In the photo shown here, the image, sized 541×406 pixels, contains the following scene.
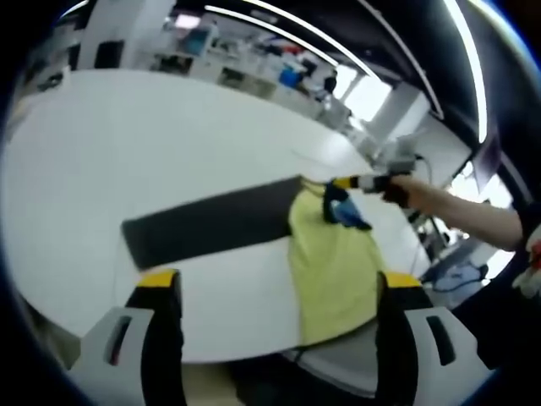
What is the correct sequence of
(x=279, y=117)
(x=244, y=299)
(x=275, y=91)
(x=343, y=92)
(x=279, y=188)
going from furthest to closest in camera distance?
(x=343, y=92)
(x=275, y=91)
(x=279, y=117)
(x=279, y=188)
(x=244, y=299)

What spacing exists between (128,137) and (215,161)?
0.252 meters

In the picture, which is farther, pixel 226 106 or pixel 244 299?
pixel 226 106

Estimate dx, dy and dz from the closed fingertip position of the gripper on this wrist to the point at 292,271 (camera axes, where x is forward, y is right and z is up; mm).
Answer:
(186, 30, -86)

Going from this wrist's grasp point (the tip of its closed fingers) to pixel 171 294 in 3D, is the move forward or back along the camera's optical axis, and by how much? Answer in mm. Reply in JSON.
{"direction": "back", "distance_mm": 52}

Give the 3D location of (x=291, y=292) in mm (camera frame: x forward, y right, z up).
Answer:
(280, 23, -163)

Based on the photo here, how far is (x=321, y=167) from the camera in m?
0.690

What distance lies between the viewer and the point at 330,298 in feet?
0.980

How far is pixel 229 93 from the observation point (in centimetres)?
83.9

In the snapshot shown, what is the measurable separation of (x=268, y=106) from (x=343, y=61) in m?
5.710

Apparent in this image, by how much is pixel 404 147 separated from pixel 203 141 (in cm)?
48.0

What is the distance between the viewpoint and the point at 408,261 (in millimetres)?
549

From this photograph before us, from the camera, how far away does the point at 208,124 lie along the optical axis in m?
0.517

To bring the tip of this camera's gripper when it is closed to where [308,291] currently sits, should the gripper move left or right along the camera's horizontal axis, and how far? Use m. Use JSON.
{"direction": "right", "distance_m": 0.057}

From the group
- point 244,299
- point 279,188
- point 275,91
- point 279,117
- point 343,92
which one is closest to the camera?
point 244,299

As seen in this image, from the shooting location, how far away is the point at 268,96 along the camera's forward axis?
2333mm

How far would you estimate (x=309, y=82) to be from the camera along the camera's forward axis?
441.1cm

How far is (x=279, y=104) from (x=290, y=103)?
0.160 meters

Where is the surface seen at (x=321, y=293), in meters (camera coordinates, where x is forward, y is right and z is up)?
(0.296, 0.082, -0.180)

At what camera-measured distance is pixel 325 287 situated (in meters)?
0.311

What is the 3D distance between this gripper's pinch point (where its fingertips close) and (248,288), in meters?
0.163

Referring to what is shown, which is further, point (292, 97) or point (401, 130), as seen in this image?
point (401, 130)

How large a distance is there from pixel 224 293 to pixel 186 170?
0.859 feet

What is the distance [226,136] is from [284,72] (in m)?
2.247

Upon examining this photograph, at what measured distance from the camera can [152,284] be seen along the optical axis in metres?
0.076

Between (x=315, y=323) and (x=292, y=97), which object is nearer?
(x=315, y=323)

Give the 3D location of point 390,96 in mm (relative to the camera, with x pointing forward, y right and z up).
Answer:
(3528, 2987, 2707)
